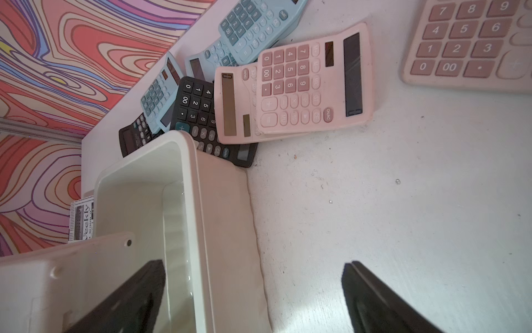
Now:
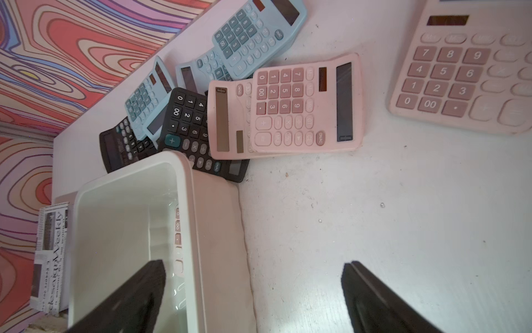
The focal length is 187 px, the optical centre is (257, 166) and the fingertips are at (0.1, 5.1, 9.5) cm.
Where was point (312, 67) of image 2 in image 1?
[318, 43]
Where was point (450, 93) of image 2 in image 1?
[473, 52]
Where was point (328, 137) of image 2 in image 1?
[336, 113]
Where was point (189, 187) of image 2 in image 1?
[193, 164]
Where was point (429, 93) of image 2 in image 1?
[448, 55]
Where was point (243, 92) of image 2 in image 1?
[249, 76]
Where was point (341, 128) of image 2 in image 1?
[350, 102]
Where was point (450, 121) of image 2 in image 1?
[473, 83]
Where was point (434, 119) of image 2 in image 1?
[454, 83]
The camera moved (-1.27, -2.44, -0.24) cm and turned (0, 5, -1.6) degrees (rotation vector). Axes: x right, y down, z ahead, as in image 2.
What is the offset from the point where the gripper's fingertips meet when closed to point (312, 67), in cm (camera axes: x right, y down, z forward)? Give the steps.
Match in image 1: (318, 43)
Lens distortion: small
With the camera's turn undone = (318, 43) rotated by (0, -5, 1.6) degrees = (304, 48)
Parallax in y = 48 - 67 = -19 px
Pixels from centre = 48 - 166 = -118 px
Depth = (focal length · move down - pixels from centre · move ahead) / parallax = (187 · (-2.44) - (-118) · (-0.24)) / (-19) = (-456.28 - 28.32) / (-19) = -484.6 / (-19) = 25.5 cm
Right of the camera ≈ 7.7 cm
Down from the camera ≈ -12.6 cm
Offset = (right, down, depth) - fingertips = (7.7, -12.6, 25.5) - (0.1, 5.1, 9.5) = (7.6, -17.7, 16.0) cm
Between the fingers? no
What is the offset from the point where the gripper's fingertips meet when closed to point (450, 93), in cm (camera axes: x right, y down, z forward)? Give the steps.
Match in image 1: (473, 52)
Lens distortion: small, but non-square pixels can throw off triangulation
Depth by eye ≈ 20.4 cm
Right of the camera ≈ 21.3 cm
Down from the camera ≈ -7.4 cm
Offset = (right, down, depth) - fingertips = (21.3, -7.4, 20.4) - (0.1, 5.1, 9.5) = (21.2, -12.5, 10.9) cm
Between the fingers? no
